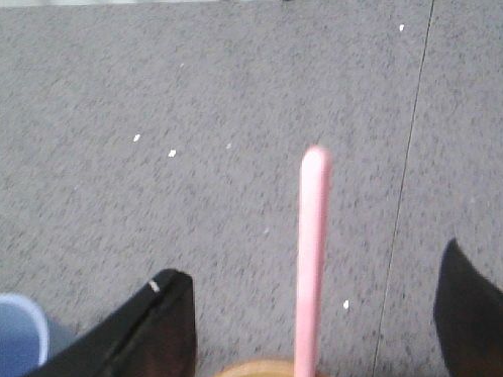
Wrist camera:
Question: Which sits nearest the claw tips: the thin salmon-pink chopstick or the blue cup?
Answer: the thin salmon-pink chopstick

